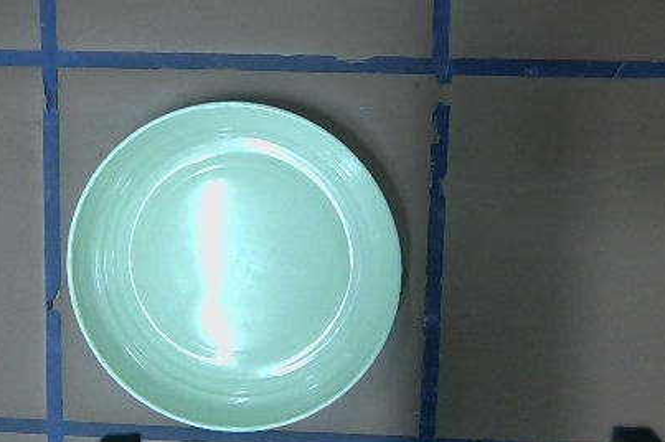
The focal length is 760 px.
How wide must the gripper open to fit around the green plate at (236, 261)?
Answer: 20.6 centimeters.
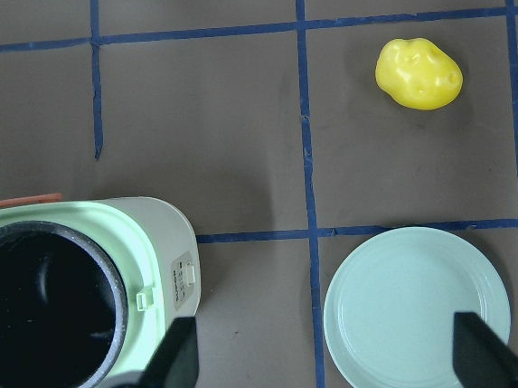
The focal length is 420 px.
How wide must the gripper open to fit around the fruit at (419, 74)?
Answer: 9.4 centimeters.
